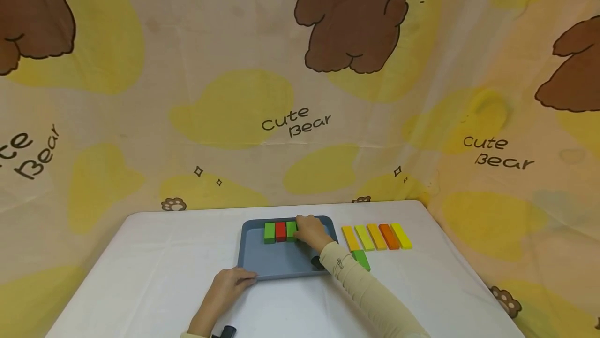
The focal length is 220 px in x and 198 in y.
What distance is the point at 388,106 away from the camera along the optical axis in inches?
23.51

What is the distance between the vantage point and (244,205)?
754 mm

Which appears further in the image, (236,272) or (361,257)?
(361,257)

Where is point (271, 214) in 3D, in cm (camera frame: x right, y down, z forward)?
(-10.5, 17.1, 74.0)

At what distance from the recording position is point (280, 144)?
24.35 inches

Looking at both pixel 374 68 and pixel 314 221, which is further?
pixel 314 221

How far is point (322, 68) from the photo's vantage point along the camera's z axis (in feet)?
1.661

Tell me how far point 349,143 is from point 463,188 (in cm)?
35.9

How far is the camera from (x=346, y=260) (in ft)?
1.547

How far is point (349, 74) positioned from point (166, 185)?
2.026 ft

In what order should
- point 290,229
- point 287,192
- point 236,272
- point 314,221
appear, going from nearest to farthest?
1. point 236,272
2. point 314,221
3. point 290,229
4. point 287,192

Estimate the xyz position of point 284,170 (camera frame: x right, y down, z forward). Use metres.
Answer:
(-0.056, 0.006, 0.678)

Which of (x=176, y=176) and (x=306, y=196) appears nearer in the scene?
(x=176, y=176)

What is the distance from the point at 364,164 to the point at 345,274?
373mm

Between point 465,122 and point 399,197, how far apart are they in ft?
1.163

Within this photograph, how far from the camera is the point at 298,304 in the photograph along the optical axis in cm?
51.8

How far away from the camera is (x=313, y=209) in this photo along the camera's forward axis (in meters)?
0.800

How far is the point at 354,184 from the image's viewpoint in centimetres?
75.4

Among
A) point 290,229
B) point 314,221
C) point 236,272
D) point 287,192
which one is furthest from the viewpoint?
point 287,192

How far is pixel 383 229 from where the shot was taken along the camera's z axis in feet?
2.309

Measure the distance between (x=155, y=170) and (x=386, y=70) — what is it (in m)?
0.672

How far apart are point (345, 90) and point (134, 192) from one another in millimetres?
675

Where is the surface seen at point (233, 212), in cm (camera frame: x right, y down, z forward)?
(-23.9, 16.6, 75.4)
